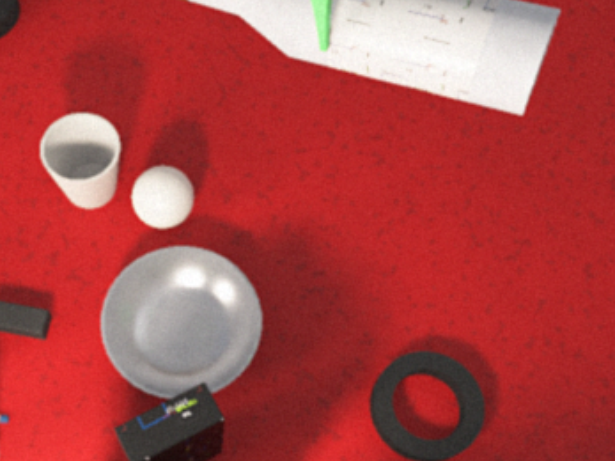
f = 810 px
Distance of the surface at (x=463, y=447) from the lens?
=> Roughly 85.5 centimetres.
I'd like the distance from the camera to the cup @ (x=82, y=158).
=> Roughly 95.8 centimetres.
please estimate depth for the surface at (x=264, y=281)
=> Roughly 93.4 centimetres.
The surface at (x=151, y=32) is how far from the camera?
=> Roughly 106.2 centimetres.
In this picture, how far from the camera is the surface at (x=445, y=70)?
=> Roughly 62.3 centimetres.
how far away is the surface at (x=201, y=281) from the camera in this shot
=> Roughly 91.1 centimetres.
